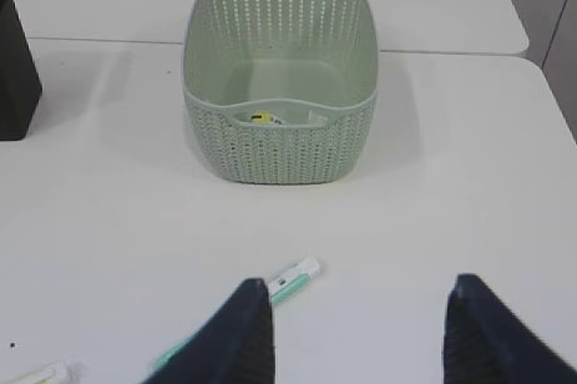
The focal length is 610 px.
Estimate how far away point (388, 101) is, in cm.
60.0
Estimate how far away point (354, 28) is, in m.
0.586
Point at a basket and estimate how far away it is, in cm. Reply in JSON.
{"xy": [279, 77], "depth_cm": 61.4}
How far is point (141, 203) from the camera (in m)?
0.481
